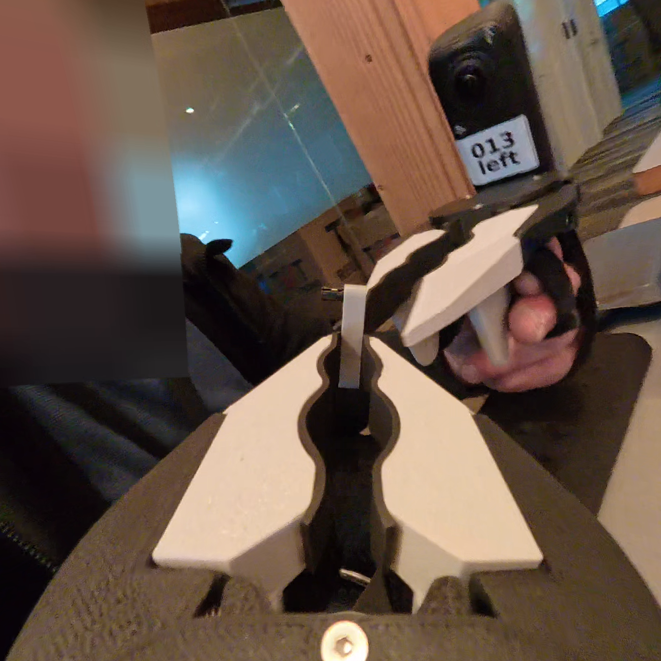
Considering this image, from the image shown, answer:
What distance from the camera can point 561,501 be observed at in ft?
0.223

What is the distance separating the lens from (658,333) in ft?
0.947

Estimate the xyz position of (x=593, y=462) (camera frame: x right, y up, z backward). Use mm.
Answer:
(152, -77, -210)

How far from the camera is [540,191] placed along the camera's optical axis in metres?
0.197

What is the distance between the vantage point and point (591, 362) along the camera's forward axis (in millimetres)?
274

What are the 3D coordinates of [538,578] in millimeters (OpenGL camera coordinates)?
(33, -39, -55)

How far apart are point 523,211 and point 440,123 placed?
42.8 centimetres

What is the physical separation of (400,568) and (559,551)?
0.028m

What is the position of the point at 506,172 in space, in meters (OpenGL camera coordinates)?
(0.105, 0.090, -0.240)

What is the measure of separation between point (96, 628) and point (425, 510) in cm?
5.2

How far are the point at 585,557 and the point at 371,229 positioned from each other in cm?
345.3

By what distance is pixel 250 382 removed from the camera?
40.2 centimetres

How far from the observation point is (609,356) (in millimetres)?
270

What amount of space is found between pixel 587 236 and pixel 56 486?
282.7 cm

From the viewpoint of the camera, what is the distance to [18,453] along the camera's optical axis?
244 mm

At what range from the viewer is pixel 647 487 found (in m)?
0.193

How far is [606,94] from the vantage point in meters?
4.718

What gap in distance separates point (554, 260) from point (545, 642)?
0.557ft
